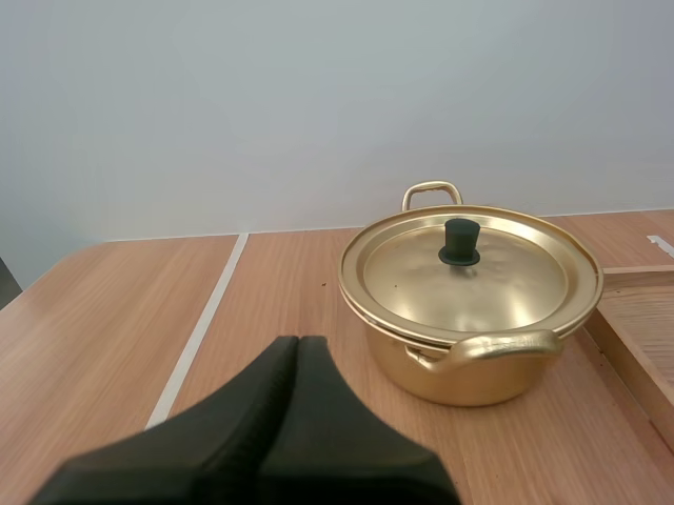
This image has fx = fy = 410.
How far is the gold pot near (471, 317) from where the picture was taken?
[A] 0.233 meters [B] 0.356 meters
A
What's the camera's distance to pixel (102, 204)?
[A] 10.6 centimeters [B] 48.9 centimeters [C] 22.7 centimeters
B
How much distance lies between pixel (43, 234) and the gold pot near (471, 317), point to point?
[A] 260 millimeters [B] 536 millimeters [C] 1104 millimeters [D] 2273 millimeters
B
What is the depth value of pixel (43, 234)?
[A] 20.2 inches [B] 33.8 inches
A
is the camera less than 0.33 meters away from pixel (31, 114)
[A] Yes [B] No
B
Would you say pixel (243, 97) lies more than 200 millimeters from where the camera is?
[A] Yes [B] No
A
